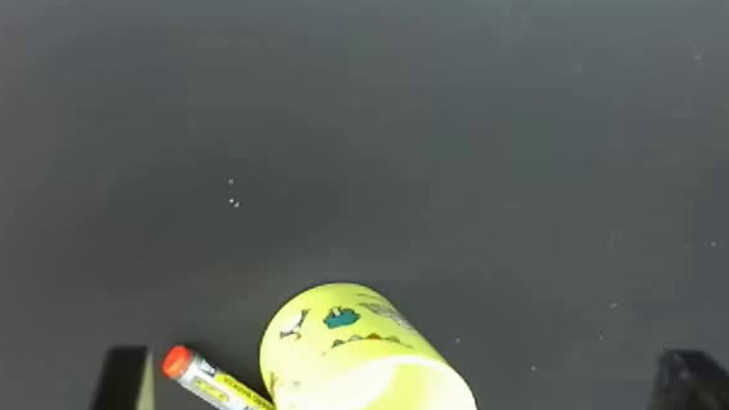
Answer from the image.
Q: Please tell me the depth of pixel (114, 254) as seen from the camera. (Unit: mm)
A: Pixel (114, 254) sits about 465 mm away.
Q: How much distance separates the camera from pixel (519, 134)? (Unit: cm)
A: 52.3 cm, roughly.
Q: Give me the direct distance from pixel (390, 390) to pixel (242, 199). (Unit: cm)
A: Estimated: 13.2 cm.
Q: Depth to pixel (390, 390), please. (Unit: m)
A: The camera is 0.505 m from pixel (390, 390).
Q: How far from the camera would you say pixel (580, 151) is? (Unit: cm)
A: Close to 54.0 cm.
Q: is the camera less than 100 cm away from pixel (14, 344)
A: yes
